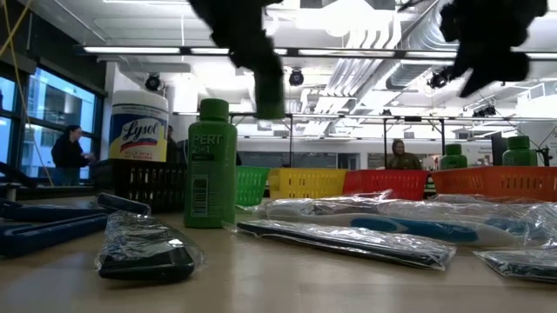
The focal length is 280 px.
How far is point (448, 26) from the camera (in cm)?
43.1
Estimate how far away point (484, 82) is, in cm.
39.7
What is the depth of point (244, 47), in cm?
31.9
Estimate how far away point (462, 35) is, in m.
0.374
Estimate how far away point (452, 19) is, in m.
0.415
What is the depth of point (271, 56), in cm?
32.6
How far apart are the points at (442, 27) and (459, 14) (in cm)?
2.8
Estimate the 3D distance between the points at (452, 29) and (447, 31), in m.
0.008
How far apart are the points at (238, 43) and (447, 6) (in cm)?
31.4
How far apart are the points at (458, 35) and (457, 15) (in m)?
0.037
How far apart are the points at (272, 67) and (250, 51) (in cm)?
3.1
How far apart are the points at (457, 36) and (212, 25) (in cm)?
37.4
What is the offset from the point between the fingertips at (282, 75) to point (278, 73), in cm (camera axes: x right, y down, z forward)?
-0.4, 0.2, -1.3
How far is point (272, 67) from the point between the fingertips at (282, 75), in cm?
2.0
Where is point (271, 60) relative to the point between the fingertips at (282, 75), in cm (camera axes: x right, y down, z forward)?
-1.3, -1.2, -1.8
